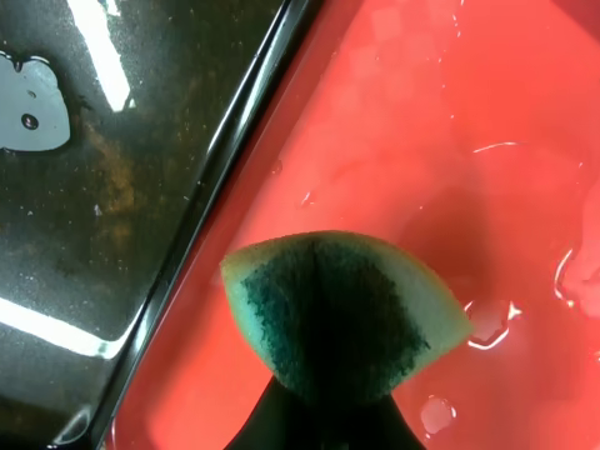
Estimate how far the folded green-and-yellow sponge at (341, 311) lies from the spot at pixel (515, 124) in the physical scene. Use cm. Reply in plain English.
The actual distance between the spot at pixel (515, 124) and the folded green-and-yellow sponge at (341, 311) is close to 16.2 cm.
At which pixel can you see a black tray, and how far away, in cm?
(78, 188), 17.0 cm
